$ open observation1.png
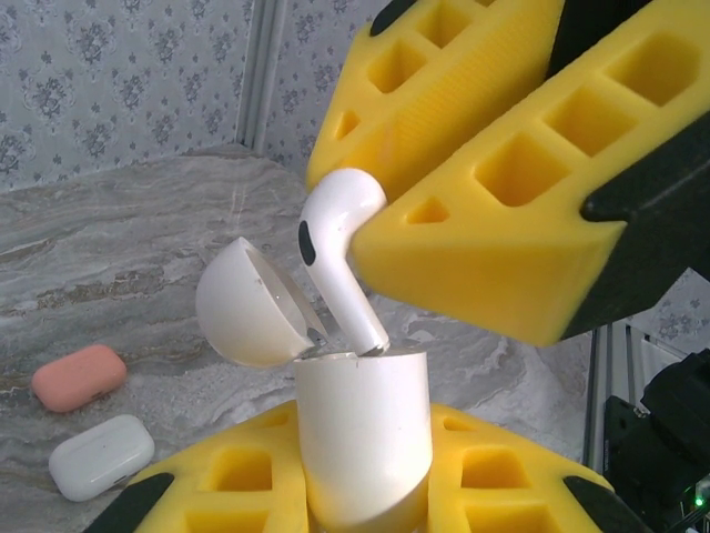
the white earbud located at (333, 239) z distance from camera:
6.4 centimeters.
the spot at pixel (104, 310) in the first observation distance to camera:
41.8 centimeters.
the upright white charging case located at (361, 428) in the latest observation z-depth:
6.1 centimeters.
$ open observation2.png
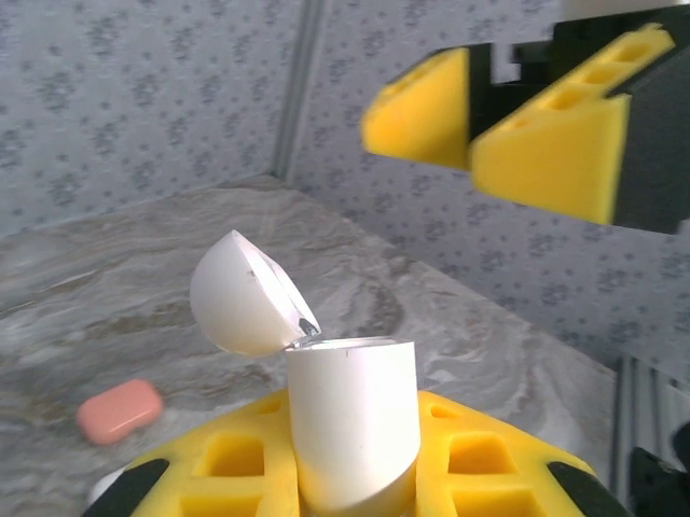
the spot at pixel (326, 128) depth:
86.0 centimeters.
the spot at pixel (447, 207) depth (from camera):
77.3 centimeters.
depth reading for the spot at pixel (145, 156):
64.2 centimeters.
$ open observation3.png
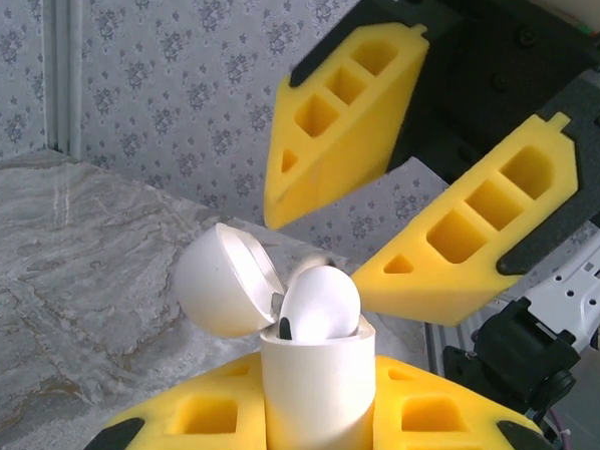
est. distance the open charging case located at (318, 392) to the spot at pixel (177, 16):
73.0 centimeters.
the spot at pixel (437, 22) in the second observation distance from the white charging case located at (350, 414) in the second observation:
75.9 centimeters.
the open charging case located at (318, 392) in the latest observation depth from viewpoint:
6.1 centimeters.
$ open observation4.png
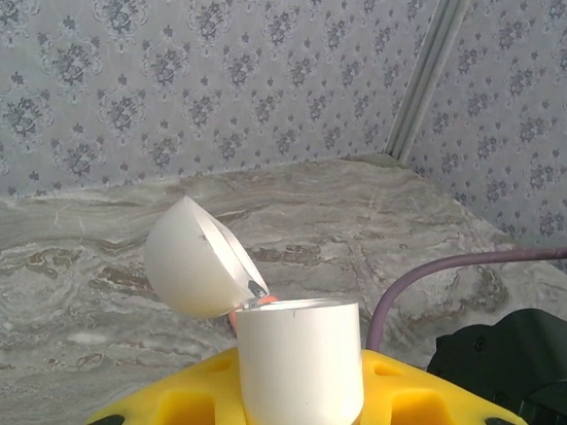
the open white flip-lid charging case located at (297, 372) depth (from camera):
6.1 centimeters.
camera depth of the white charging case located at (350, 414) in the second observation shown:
6.3 centimeters.
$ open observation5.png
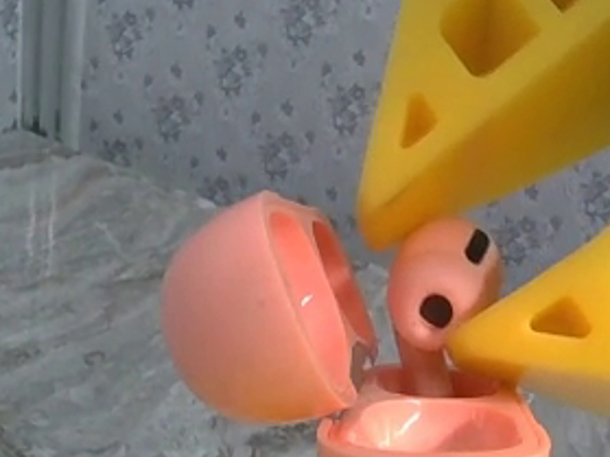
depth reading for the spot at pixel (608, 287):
8.1 centimeters.
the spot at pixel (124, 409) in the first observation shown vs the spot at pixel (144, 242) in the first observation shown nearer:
The spot at pixel (124, 409) in the first observation shown.
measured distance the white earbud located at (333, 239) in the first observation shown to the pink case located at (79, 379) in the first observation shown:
35.1 centimeters.
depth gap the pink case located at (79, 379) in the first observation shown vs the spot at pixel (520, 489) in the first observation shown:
27.2 centimeters.
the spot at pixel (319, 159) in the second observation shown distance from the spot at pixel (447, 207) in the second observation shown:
29.2 centimeters.
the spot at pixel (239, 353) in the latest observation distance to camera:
7.8 centimeters.
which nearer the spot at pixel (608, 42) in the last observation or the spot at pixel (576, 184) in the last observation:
The spot at pixel (608, 42) in the last observation.
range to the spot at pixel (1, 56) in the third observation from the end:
60.7 centimeters.
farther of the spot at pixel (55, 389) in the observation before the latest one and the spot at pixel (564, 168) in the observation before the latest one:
The spot at pixel (564, 168) in the observation before the latest one.
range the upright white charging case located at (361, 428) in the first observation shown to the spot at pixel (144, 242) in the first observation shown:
52.4 centimeters.
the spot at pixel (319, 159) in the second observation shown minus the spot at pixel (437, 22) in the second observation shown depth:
20.8 centimeters.
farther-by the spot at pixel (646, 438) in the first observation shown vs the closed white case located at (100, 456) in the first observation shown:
10.0 centimeters.
